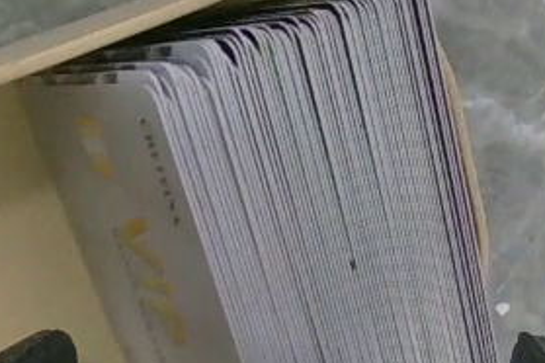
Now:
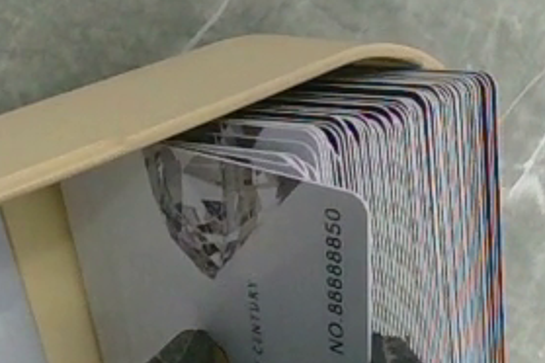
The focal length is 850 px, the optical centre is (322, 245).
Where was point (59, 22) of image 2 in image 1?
out of view
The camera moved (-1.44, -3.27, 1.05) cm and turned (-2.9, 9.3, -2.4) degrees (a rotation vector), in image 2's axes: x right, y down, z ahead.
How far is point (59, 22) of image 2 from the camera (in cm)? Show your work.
Same point in image 1: out of view, so can't triangulate
Depth ≈ 15.7 cm
